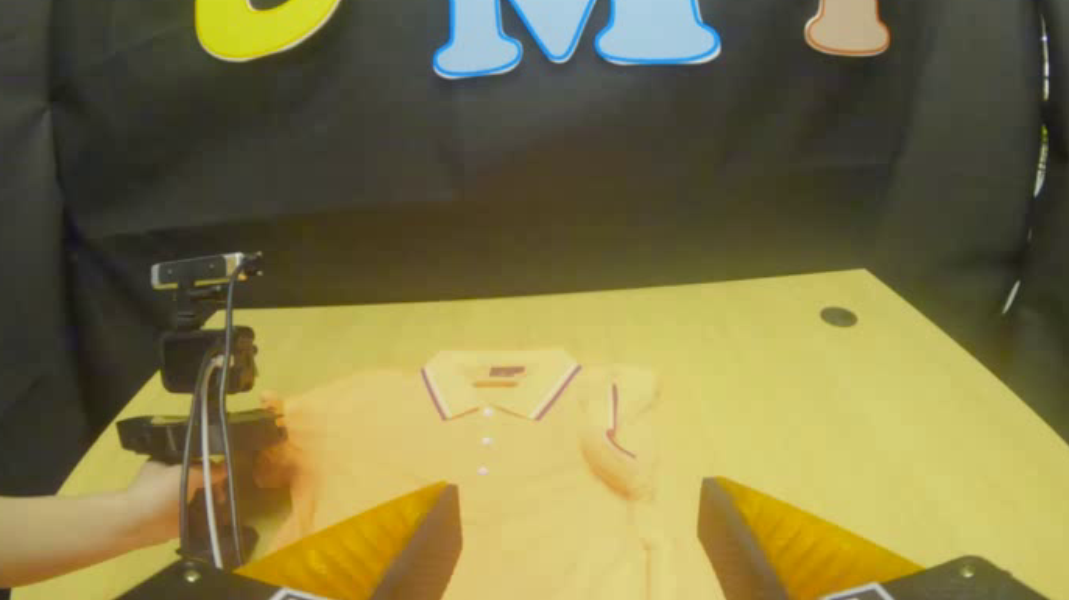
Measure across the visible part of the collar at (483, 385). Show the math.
Actual size ≈ 15.3 cm
Opposite edges: (428, 386), (568, 384)
Apparent size = √((568 - 428)² + (386 - 384)²) = 140 px
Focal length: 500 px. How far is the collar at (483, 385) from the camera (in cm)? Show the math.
Depth = focal length × actual size / apparent size = 500 × 15.3 / 140 = 54.6 cm
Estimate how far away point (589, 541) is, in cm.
33.8
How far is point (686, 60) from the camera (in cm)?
55.1
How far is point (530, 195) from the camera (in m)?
0.636
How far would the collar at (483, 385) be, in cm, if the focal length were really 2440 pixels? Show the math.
Depth = focal length × actual size / apparent size = 2440 × 15.3 / 140 = 266.7 cm
